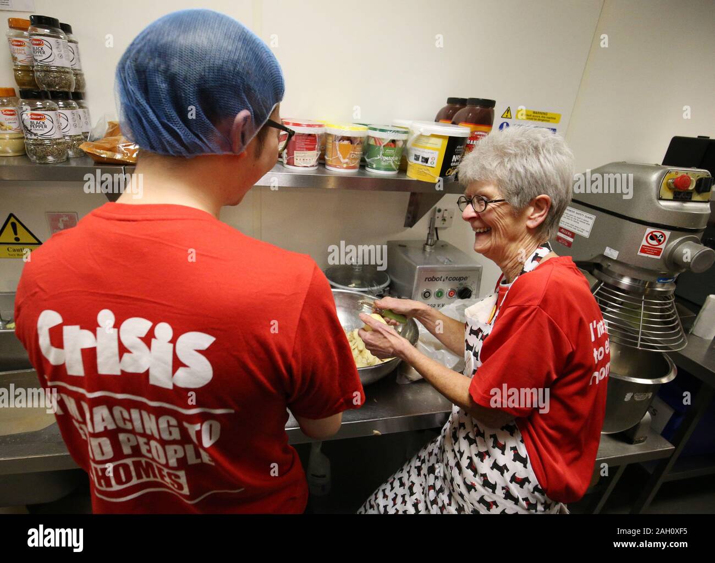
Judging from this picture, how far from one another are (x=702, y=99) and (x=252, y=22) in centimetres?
211

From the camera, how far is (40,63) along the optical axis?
1.04 meters

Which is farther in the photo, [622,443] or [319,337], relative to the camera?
[622,443]

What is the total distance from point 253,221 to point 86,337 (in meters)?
1.09

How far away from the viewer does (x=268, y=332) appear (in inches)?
21.4

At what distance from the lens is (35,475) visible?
3.97 feet

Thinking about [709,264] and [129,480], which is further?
[709,264]

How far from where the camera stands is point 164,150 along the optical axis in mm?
566

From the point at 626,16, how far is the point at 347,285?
163 cm

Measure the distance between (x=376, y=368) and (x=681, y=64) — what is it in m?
2.01

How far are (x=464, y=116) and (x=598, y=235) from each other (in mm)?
607

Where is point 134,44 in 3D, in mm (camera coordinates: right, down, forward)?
(-304, -323, 533)

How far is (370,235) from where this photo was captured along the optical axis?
5.74 feet

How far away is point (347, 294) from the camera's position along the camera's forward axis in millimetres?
1551

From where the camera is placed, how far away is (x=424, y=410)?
118 cm

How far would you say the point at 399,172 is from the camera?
143 centimetres

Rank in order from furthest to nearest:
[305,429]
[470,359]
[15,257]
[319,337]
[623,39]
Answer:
[623,39]
[15,257]
[470,359]
[305,429]
[319,337]

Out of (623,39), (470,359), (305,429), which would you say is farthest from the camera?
(623,39)

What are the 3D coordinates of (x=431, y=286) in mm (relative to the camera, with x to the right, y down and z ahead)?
(295, 19, 1560)

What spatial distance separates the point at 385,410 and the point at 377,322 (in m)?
0.27

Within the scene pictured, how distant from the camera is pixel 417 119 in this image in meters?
1.57

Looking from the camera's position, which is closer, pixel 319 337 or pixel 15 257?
pixel 319 337

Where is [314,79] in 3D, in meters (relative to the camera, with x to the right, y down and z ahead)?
(-0.16, -0.73, 1.42)
